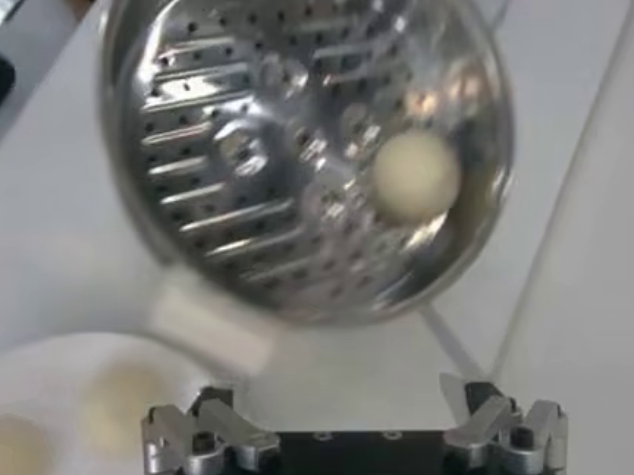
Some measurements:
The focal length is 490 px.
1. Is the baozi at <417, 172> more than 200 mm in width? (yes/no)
no
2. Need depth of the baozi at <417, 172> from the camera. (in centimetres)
38.2
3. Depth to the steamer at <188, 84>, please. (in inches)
14.2
